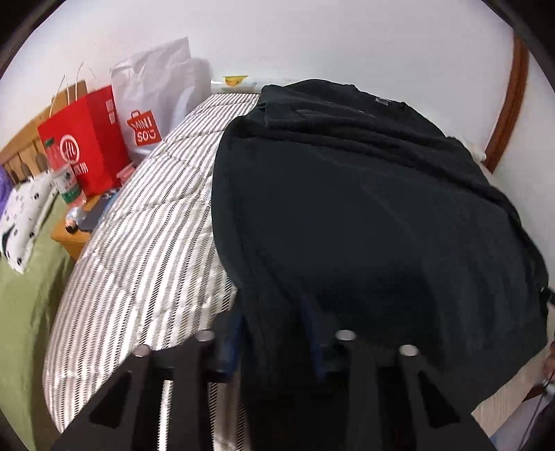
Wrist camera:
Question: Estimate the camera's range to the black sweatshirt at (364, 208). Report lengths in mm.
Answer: 174 millimetres, roughly.

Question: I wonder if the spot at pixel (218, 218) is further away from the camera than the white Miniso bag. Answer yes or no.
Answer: No

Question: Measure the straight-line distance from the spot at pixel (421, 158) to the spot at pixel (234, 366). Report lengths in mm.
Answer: Around 328 millimetres, point to point.

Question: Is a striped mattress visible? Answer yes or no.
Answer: Yes

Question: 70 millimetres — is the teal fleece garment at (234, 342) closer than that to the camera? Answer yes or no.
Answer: The camera can't see the teal fleece garment from here.

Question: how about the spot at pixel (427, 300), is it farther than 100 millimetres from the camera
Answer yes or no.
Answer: Yes

